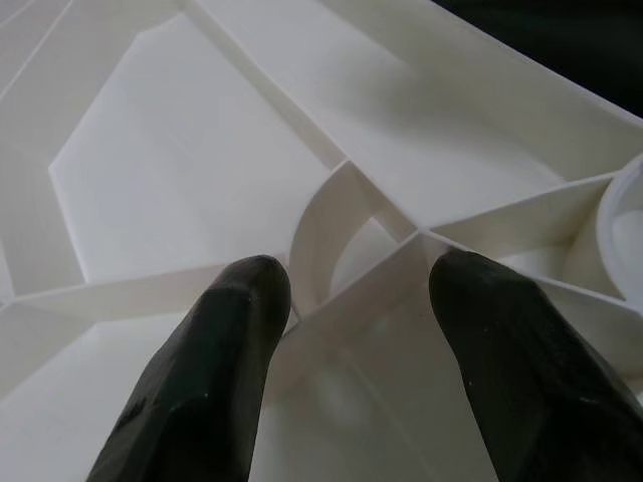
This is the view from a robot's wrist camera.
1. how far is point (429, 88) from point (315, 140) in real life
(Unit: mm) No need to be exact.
49 millimetres
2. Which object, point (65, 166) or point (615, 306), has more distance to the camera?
point (65, 166)
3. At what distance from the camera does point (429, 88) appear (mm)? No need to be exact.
159 millimetres
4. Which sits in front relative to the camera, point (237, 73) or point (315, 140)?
point (315, 140)
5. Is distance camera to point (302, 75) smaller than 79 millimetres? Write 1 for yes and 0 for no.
0
